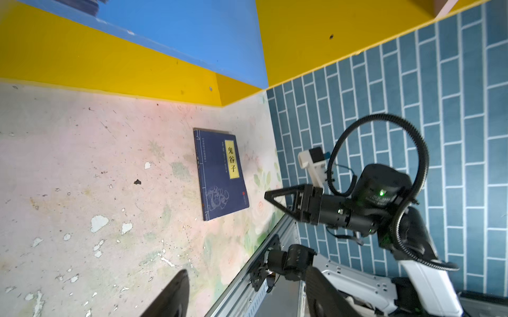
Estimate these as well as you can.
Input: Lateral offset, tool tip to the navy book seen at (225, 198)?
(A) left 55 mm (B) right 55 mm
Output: A
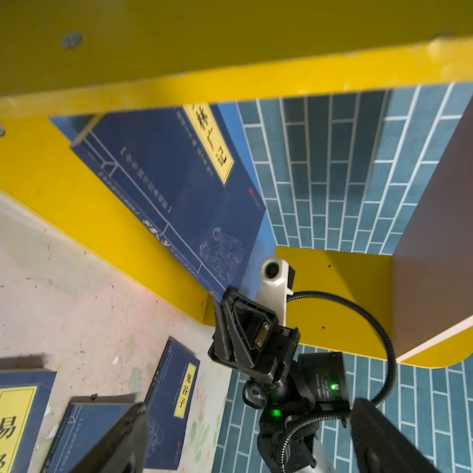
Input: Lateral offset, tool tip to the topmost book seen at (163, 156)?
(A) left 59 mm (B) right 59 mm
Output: A
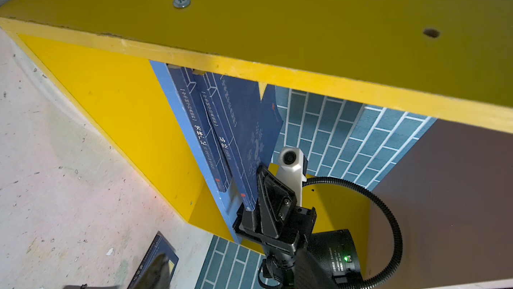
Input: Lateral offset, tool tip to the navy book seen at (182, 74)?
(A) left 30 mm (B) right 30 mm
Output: A
